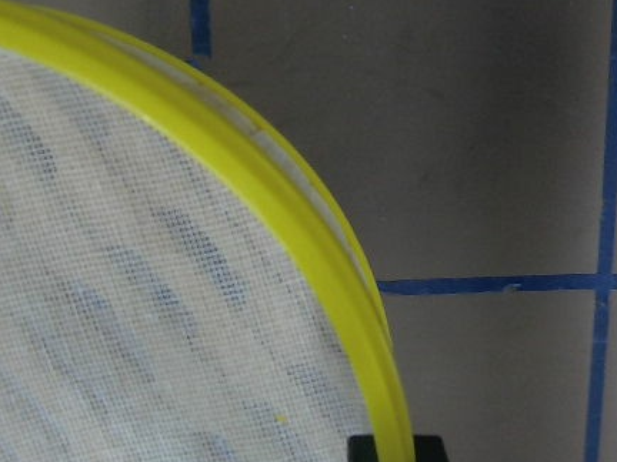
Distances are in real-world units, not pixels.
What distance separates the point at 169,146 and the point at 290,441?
3.04 inches

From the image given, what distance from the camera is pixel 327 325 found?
153mm

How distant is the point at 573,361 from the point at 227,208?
33.0 cm

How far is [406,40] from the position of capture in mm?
367

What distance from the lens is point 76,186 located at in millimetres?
159

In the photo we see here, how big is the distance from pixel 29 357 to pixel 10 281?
0.071ft

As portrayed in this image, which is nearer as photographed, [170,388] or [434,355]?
[170,388]

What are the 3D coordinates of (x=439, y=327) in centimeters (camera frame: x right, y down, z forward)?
(8.0, 5.9, 40.1)

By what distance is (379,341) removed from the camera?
0.132m

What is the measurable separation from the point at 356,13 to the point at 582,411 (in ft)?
0.933

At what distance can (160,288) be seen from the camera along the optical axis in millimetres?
163

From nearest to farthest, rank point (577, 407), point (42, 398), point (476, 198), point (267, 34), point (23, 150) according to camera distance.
point (23, 150) → point (42, 398) → point (267, 34) → point (476, 198) → point (577, 407)

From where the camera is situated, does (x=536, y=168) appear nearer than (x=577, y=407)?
Yes

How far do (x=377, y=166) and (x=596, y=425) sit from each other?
224 millimetres

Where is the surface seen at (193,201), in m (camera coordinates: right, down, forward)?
(-0.026, -0.007, 0.154)

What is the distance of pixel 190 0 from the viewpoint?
0.358 m

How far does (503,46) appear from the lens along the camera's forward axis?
0.371 metres

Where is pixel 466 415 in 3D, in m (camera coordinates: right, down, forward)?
(0.100, 0.117, 0.413)

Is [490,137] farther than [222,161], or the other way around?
[490,137]

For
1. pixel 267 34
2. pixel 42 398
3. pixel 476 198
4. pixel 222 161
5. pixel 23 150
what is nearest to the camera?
pixel 222 161

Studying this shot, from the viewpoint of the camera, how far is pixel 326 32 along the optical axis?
364 mm

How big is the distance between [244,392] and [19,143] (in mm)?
80

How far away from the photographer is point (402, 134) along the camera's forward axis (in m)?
0.377
